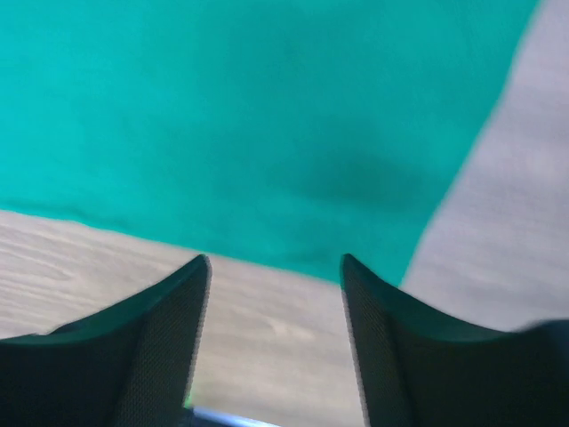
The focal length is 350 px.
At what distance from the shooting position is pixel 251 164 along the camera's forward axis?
19.4 centimetres

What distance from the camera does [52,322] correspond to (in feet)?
0.93

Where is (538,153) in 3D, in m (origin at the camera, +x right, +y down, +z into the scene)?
(0.124, -0.031, 0.171)

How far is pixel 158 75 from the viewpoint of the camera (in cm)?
17.8

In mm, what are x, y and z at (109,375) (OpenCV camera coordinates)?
(-36, 32, 70)

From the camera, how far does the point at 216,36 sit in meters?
0.17

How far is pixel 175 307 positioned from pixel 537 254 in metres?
0.20

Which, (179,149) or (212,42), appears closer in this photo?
(212,42)

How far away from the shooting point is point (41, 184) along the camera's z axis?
219 millimetres

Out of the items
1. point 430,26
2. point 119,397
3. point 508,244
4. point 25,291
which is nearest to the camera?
point 119,397

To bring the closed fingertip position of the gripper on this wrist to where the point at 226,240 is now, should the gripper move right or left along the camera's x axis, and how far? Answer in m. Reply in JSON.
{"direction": "left", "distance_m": 0.032}

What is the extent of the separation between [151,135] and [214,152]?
0.04m

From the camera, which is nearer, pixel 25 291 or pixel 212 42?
pixel 212 42

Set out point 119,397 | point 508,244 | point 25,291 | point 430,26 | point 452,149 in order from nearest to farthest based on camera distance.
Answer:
point 119,397, point 430,26, point 452,149, point 508,244, point 25,291

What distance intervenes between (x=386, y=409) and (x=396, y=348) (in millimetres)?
22

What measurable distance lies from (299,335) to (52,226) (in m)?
0.19

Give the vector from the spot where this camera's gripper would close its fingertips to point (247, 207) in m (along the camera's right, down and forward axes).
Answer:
(-0.017, -0.024, 0.058)

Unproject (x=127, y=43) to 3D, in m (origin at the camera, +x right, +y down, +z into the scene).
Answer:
(-0.079, -0.086, 0.172)

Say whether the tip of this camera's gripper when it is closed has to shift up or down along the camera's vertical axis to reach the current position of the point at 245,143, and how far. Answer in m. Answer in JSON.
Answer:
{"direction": "up", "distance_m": 0.058}

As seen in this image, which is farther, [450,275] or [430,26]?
[450,275]

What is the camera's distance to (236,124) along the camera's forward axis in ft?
0.60

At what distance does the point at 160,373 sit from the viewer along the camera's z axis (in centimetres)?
9.6

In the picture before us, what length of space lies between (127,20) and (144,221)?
11.3cm

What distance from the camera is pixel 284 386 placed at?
0.28 m

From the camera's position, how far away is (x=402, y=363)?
7.4 centimetres

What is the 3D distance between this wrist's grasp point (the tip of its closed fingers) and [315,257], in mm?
72

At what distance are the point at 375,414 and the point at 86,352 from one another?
0.254 feet
